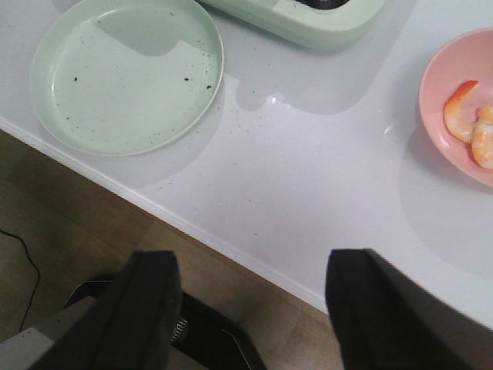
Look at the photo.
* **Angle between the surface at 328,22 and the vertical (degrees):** 84
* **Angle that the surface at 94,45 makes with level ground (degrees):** 1
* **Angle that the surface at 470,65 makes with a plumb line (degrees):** 23
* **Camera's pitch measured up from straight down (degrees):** 17
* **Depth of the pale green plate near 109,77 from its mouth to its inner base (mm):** 15
